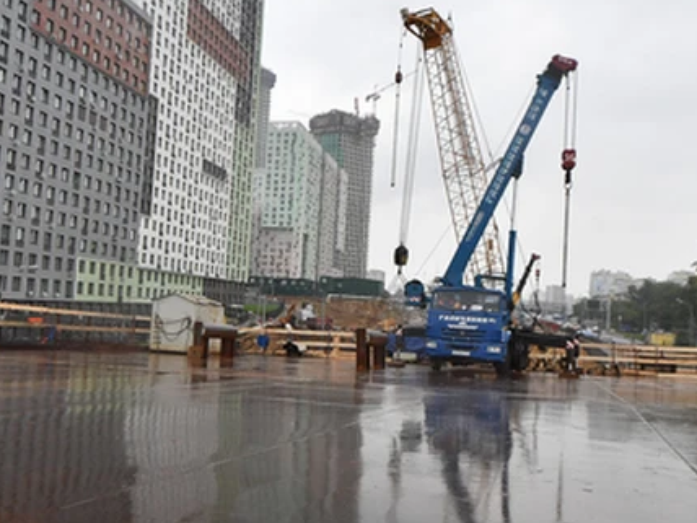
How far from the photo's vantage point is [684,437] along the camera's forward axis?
32.5 feet

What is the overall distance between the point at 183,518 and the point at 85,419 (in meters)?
4.19

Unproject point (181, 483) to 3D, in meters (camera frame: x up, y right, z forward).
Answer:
(-1.69, -1.28, 5.26)

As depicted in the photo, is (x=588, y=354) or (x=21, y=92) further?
(x=21, y=92)

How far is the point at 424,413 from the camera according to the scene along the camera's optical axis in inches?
442

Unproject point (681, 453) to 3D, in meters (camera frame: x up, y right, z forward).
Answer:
(-2.12, 3.56, 8.39)

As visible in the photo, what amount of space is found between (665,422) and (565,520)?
7.40 meters

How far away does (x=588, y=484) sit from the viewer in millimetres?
6317

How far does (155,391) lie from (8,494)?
7.17m

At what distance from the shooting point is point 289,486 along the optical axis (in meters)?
5.45

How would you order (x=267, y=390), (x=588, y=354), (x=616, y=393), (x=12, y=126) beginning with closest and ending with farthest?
1. (x=267, y=390)
2. (x=616, y=393)
3. (x=588, y=354)
4. (x=12, y=126)

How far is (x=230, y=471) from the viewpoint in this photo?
5.83 metres

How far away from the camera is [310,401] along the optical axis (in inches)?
461

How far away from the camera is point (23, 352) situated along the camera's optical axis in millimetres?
21293

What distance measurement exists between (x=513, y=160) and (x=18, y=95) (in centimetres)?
5352

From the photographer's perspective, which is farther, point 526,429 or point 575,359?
point 575,359

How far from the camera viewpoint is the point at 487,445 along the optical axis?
26.9 ft

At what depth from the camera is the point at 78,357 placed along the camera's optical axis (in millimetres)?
20403

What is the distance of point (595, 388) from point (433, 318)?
5.31 meters

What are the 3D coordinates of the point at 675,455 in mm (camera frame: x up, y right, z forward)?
(-2099, 3425, 8219)

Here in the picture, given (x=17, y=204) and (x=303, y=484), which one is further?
(x=17, y=204)

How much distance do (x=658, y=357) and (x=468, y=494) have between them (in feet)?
93.0

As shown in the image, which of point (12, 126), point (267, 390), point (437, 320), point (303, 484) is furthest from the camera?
point (12, 126)
